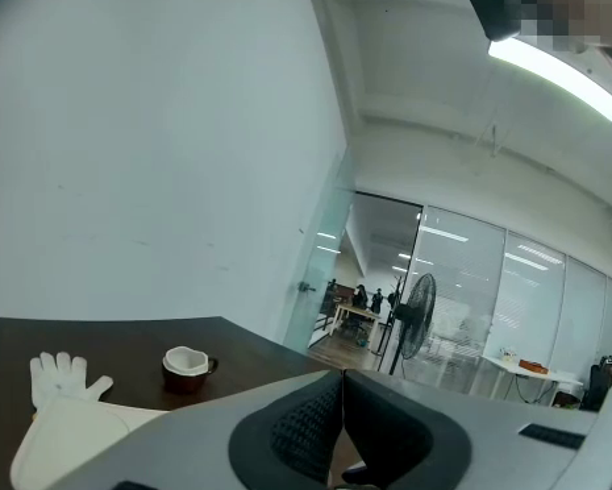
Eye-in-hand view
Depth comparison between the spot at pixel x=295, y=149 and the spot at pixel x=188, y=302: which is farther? The spot at pixel x=295, y=149
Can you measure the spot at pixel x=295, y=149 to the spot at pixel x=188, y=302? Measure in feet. 3.5ft
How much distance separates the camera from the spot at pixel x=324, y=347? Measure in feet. 10.0ft
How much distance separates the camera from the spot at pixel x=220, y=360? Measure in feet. 1.8ft
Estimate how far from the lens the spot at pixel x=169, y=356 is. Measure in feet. 1.2ft
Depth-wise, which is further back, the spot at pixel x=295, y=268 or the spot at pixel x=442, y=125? The spot at pixel x=442, y=125
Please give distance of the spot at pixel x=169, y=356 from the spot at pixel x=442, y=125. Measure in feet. 11.4ft
